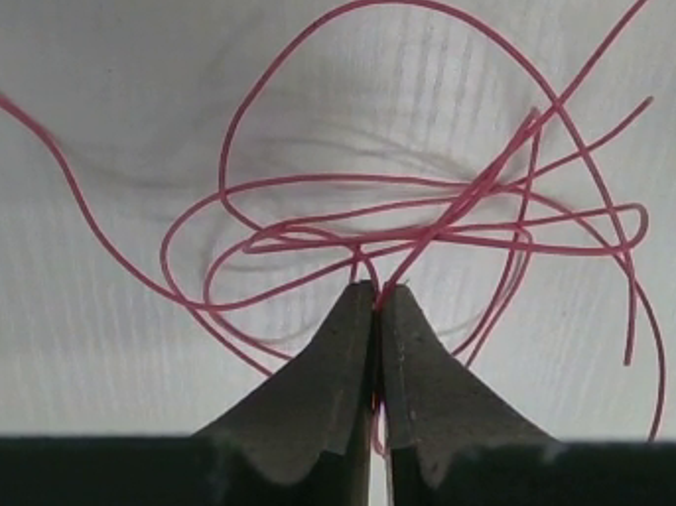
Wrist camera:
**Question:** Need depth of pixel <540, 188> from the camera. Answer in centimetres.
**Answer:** 17.2 centimetres.

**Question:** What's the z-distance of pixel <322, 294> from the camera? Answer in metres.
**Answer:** 0.183 metres.

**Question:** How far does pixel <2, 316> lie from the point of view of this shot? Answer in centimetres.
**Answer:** 17.6 centimetres.

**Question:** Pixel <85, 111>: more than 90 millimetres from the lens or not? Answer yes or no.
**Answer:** Yes.

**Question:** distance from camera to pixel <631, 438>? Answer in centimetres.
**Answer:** 22.7 centimetres.

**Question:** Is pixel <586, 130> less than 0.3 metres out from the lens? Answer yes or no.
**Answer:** Yes.

